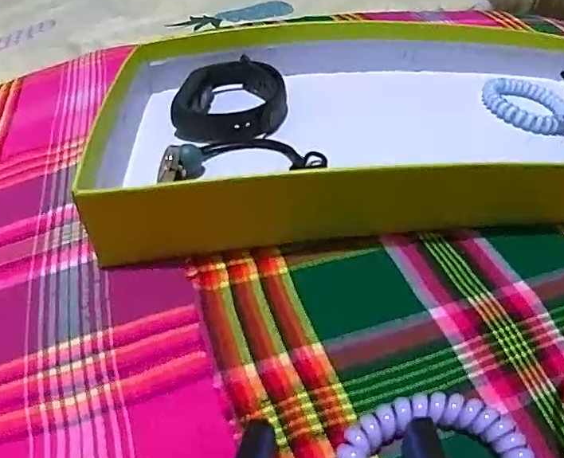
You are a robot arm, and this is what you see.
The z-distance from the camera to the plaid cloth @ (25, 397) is 0.133 meters.
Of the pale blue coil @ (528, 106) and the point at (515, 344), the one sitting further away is the pale blue coil @ (528, 106).
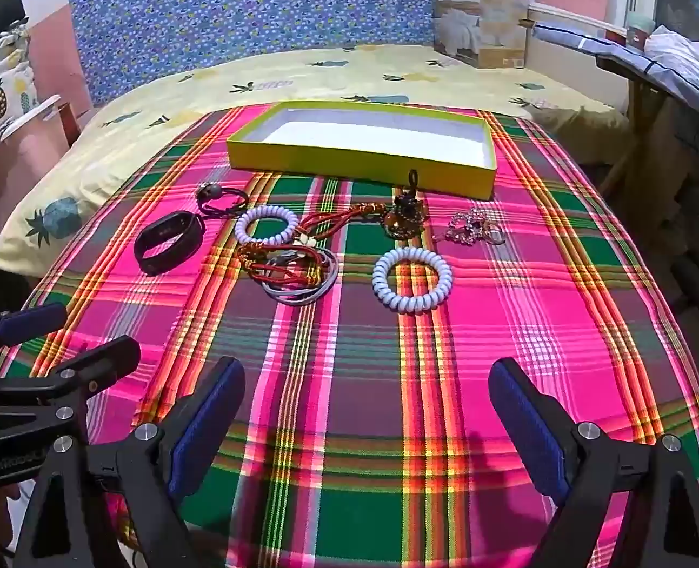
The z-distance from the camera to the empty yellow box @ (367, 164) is 0.293 meters.
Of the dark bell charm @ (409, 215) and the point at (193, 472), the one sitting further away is the dark bell charm @ (409, 215).
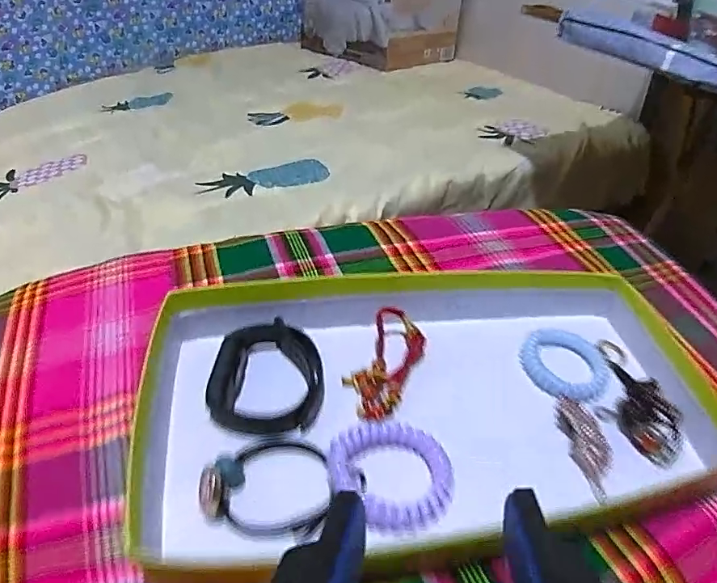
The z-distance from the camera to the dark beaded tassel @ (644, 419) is 0.215 meters.
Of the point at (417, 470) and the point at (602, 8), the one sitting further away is the point at (602, 8).
